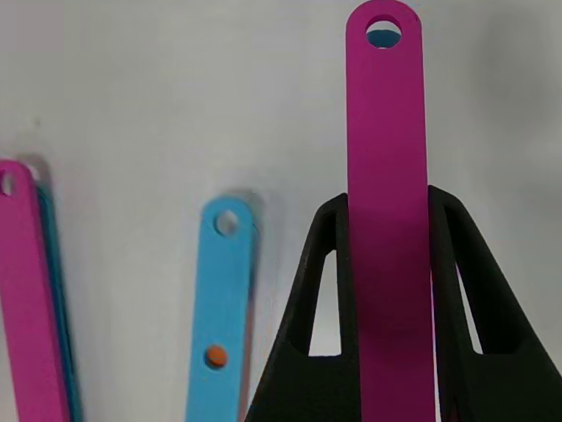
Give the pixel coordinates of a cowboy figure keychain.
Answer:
cowboy figure keychain not visible
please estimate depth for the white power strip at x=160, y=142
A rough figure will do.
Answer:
not in the image
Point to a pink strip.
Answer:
x=384, y=104
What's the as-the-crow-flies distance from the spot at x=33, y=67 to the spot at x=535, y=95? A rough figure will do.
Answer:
200 millimetres
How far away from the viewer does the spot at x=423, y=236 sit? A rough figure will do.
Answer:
117 millimetres
